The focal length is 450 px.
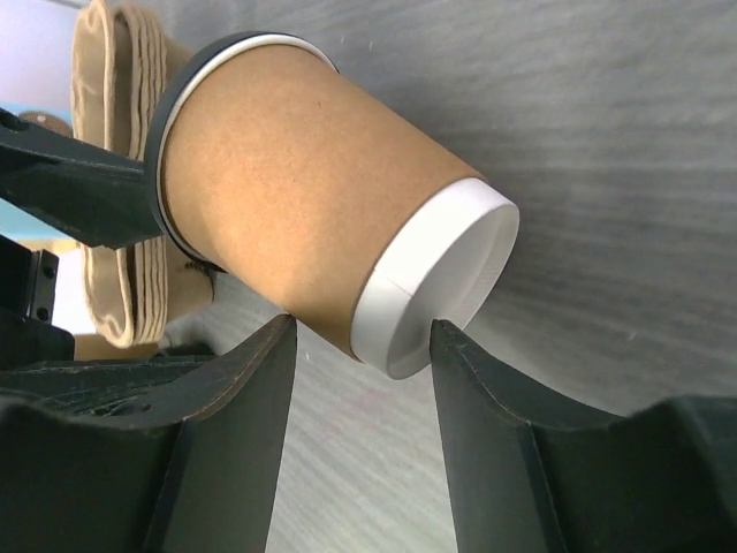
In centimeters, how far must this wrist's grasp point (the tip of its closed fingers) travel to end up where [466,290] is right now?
3.7

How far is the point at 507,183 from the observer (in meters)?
0.146

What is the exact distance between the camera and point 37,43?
1.867ft

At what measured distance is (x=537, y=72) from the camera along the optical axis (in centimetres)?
13.6

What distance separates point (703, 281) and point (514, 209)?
0.048 m

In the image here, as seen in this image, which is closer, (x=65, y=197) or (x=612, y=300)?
(x=612, y=300)

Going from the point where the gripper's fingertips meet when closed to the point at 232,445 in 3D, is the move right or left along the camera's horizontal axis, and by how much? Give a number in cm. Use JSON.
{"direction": "left", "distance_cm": 2.2}

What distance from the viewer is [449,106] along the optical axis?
16.1 centimetres

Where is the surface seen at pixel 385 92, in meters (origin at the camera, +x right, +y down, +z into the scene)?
(0.006, -0.075, 0.184)

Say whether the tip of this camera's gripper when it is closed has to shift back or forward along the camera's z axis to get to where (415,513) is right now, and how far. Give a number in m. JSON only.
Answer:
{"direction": "forward", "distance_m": 0.039}

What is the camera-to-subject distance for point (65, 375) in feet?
0.404

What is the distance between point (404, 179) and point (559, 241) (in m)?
0.056

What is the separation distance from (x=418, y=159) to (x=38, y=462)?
0.096 meters

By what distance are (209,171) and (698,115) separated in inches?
4.95

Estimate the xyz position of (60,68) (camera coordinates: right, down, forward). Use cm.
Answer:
(-40.6, -27.1, 58.4)

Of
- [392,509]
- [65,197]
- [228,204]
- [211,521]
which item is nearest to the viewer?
[211,521]

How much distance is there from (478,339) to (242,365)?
0.294 ft

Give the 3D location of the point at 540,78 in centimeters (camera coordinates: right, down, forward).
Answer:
(5.1, -6.0, 13.5)

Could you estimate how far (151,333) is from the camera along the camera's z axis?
28.6 centimetres

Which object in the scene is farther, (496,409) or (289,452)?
(289,452)

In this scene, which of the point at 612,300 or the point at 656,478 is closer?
the point at 656,478

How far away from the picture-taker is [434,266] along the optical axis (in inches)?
4.09

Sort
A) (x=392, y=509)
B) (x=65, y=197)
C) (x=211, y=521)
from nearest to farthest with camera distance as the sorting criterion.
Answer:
(x=211, y=521), (x=65, y=197), (x=392, y=509)

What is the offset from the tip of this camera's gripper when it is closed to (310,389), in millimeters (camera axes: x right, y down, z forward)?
(-29, 43, 91)

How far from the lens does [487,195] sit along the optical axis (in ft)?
0.365

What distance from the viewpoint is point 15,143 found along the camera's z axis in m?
0.148

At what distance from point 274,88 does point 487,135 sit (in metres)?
0.071
